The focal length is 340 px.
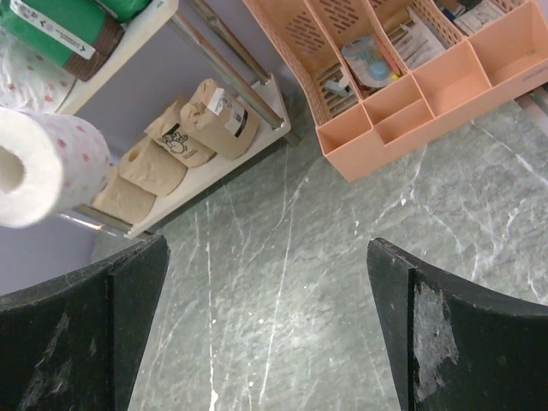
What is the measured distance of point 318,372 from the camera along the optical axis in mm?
470

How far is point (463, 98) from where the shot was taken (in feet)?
1.631

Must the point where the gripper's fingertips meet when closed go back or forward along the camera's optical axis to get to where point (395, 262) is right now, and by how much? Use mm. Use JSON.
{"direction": "back", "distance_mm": 34}

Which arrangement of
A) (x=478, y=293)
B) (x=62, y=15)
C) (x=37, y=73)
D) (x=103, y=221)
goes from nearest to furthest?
(x=478, y=293) < (x=62, y=15) < (x=37, y=73) < (x=103, y=221)

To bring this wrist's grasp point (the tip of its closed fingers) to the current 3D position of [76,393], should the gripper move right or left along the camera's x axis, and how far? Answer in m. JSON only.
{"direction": "left", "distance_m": 0.047}

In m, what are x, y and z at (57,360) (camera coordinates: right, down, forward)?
(-0.050, 0.035, 0.075)

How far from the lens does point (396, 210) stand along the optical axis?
507mm

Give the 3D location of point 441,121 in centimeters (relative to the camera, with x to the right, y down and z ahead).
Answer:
(23.7, -12.1, 49.2)

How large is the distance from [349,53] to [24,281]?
0.989 metres

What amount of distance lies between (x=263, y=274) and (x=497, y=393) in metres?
0.549

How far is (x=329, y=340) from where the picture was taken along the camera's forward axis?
0.480 metres

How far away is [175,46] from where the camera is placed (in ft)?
2.294

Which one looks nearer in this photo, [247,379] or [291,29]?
[247,379]

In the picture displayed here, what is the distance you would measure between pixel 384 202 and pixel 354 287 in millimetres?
139

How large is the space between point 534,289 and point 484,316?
39.3cm

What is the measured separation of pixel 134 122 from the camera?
0.827 meters

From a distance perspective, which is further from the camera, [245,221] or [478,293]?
[245,221]

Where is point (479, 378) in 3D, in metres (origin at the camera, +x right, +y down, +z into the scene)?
(0.041, 0.036, 0.069)

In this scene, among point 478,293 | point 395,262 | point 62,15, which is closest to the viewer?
point 478,293

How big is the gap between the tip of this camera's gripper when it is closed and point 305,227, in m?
0.449

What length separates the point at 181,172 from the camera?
77.4 cm

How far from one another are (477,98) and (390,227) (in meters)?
0.218

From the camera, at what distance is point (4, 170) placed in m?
0.305

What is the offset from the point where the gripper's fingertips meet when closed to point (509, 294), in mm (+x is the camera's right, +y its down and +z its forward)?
(265, 87, 231)

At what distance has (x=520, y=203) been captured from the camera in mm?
414

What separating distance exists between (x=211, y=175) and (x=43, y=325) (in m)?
0.664

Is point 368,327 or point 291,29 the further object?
point 291,29
